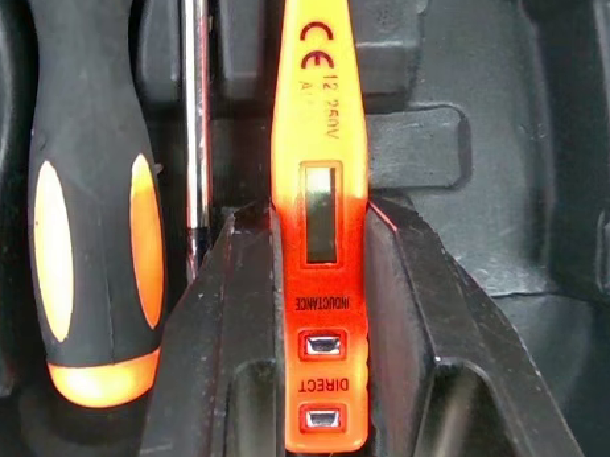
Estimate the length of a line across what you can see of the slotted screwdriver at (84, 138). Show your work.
Physical size ≈ 2.0 cm
Endpoints: (30, 142), (147, 134)
Size in the image = √((147 − 30)² + (142 − 134)²) = 117 px
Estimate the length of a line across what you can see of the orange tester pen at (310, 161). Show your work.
Physical size ≈ 1.7 cm
Endpoints: (271, 161), (367, 161)
Size in the image = 367 − 271 = 96 px
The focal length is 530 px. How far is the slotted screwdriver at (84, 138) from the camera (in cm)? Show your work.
Distance = focal length × physical size ÷ size in the image = 530 × 2.0 ÷ 117 = 9.1 cm
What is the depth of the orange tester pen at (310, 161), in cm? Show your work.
Distance = focal length × physical size ÷ size in the image = 530 × 1.7 ÷ 96 = 9.4 cm
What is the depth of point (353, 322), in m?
0.091
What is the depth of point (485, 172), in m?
0.119
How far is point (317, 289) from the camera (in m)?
0.091
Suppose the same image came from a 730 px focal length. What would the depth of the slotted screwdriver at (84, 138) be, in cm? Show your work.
Distance = focal length × physical size ÷ size in the image = 730 × 2.0 ÷ 117 = 12.5 cm
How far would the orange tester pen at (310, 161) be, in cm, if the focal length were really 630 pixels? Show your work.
Distance = focal length × physical size ÷ size in the image = 630 × 1.7 ÷ 96 = 11.2 cm
